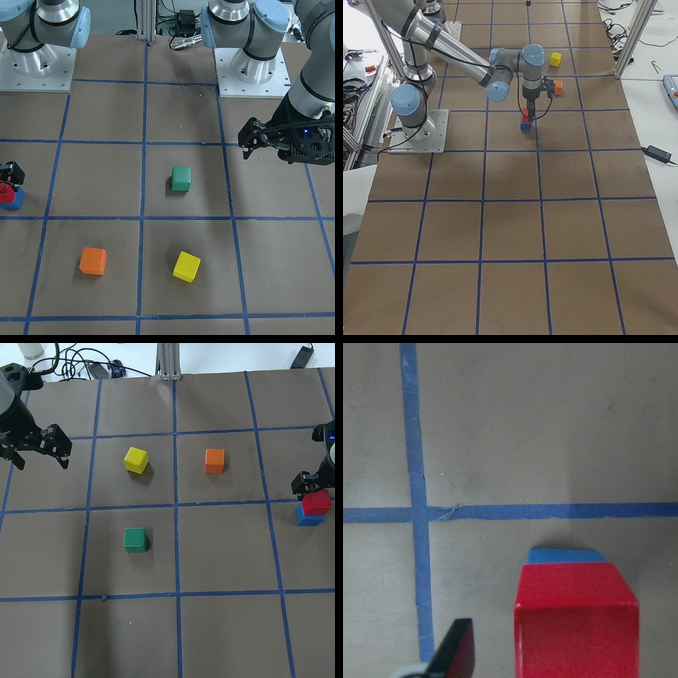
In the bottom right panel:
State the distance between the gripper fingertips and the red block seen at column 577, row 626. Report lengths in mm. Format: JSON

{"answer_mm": 21}

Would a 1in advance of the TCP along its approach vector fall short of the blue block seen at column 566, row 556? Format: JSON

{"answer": true}

